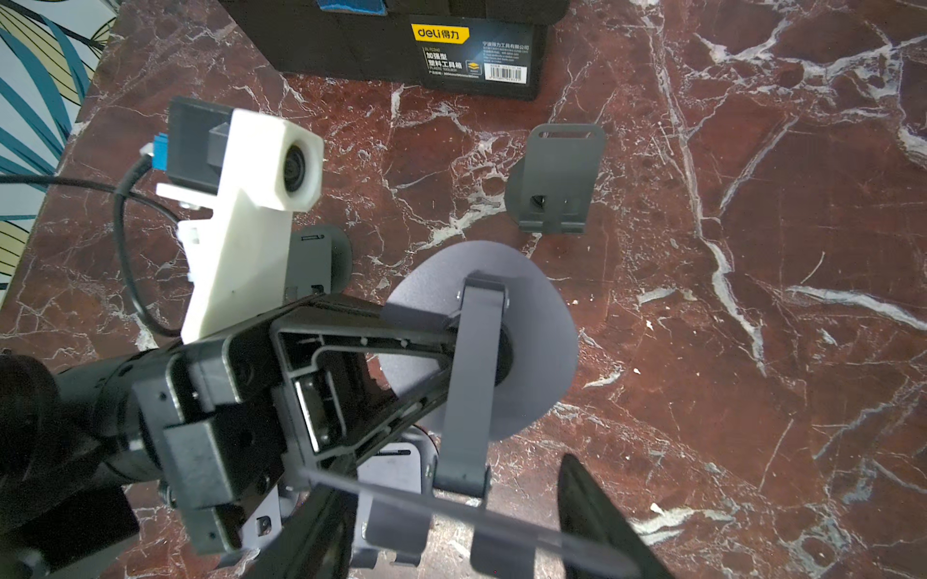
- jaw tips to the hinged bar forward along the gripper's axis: 2.6 centimetres
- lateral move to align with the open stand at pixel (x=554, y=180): 8.0 centimetres right
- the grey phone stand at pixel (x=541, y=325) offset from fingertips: 3.5 centimetres right, then 1.2 centimetres up, then 5.4 centimetres forward
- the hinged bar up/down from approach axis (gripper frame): 0.8 centimetres up
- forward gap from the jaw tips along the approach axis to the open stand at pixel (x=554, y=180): 21.6 centimetres
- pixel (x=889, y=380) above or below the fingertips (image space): above
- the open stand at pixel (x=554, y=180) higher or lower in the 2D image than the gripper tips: higher
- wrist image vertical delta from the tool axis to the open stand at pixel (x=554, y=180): 4.0 centimetres up
